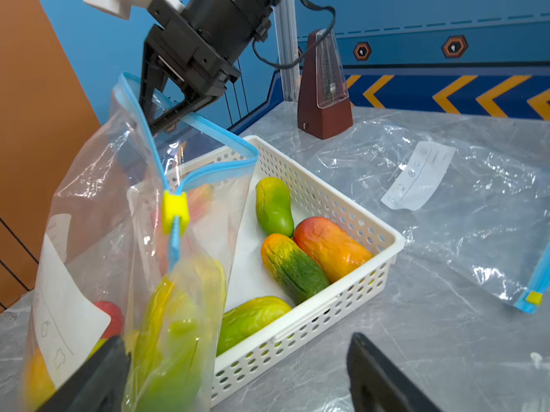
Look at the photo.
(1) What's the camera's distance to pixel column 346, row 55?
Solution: About 77.8 cm
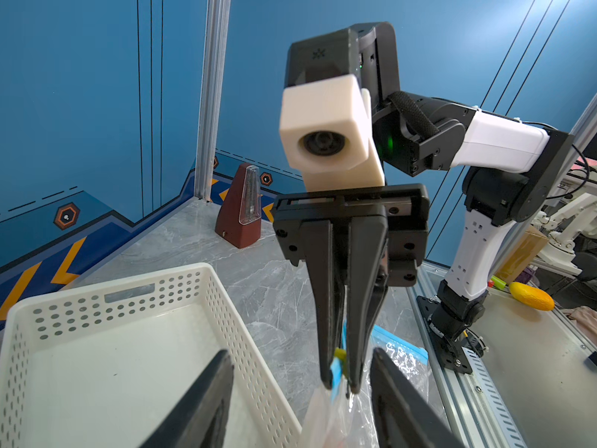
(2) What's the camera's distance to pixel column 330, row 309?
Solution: About 13.6 cm
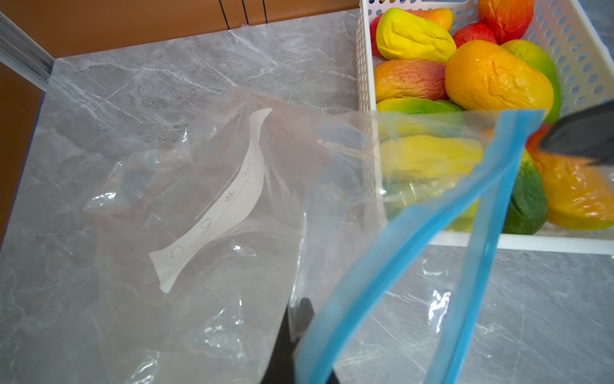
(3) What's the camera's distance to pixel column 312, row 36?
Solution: About 37.0 cm
